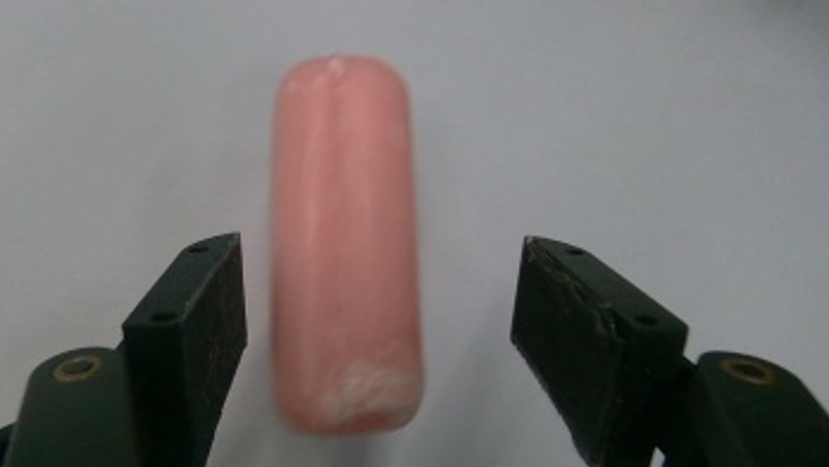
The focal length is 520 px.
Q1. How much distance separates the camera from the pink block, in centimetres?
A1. 9.4 cm

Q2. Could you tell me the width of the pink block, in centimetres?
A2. 2.7 cm

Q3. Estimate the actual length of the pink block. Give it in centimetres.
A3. 7.4 cm

